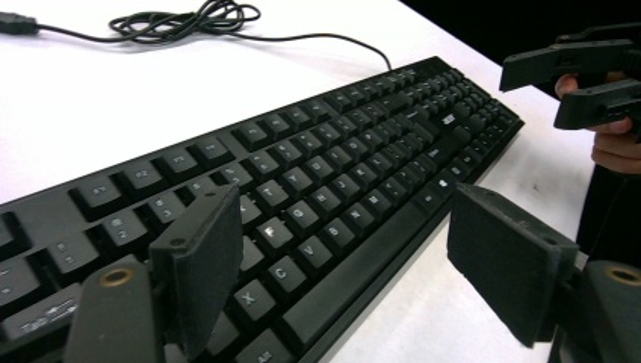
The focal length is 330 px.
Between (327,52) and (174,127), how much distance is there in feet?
0.646

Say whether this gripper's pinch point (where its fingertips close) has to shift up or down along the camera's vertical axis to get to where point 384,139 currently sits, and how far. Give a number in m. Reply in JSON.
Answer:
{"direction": "up", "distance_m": 0.038}

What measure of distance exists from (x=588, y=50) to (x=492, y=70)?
0.253 m

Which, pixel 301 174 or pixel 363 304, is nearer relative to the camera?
pixel 363 304

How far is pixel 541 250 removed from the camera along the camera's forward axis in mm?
65

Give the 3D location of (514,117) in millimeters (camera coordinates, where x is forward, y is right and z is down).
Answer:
(348, 207, -69)

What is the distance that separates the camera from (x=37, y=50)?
21.5 centimetres

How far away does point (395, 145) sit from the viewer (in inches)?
9.43

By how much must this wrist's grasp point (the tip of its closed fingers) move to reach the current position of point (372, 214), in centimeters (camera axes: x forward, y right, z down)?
(7.9, 2.1, 1.1)

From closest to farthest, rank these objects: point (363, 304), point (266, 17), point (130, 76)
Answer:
point (363, 304) < point (130, 76) < point (266, 17)

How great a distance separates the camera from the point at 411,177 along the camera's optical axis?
0.222 m

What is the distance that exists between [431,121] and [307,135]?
0.130 metres

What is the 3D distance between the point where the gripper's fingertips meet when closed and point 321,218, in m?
0.067

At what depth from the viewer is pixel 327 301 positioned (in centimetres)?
14.8

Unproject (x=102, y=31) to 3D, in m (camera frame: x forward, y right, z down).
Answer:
(0.251, -0.169, -0.116)

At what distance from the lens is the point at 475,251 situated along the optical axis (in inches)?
3.31

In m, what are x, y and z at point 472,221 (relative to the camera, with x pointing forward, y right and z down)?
(0.085, 0.039, 0.010)

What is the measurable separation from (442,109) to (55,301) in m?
0.302

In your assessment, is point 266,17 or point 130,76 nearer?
point 130,76

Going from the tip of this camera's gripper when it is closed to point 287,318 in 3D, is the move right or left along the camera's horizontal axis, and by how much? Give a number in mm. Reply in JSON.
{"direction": "left", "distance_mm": 23}

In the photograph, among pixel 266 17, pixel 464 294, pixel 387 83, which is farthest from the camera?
pixel 266 17

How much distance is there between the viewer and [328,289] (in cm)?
15.2

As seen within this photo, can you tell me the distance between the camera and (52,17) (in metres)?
0.242

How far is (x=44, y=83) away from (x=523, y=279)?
0.859ft

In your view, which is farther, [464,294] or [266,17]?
[266,17]

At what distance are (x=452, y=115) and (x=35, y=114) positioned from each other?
12.25 inches

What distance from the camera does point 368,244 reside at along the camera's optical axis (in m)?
0.176
